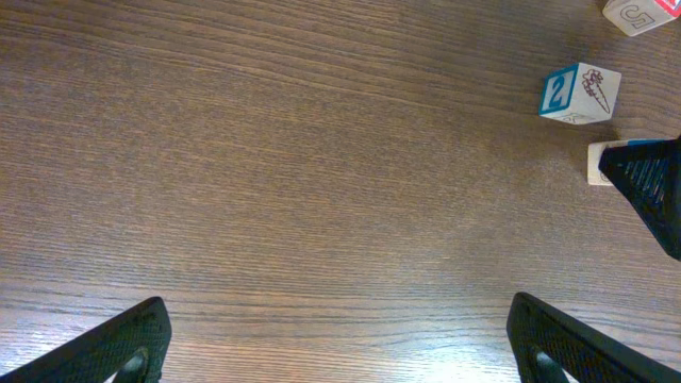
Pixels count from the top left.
Prompt: Distance of the spot at (204,132) from the lens?
Response: 22.0 centimetres

Prompt: Report the point-to-point distance between the spot at (394,310) and the spot at (269,70).
Response: 18.2 centimetres

Prompt: Has the spot at (269,70) got more than 50 centimetres of space between it and the camera? Reply YES or NO.
Response: NO

Prompt: the spot at (162,153) or the spot at (628,333) nearer to camera
Response: the spot at (162,153)

Prompt: How far back from the lens is the spot at (147,217)?
Response: 21.9 centimetres

Prompt: does the spot at (394,310) exceed 10 centimetres in distance from the camera
Reply YES or NO.
Response: YES

Prompt: Camera-to-spot at (56,268) range?
Response: 21.4 centimetres

Prompt: How much is the distance from the spot at (56,268) to the spot at (204,132)?
Response: 12.5 centimetres

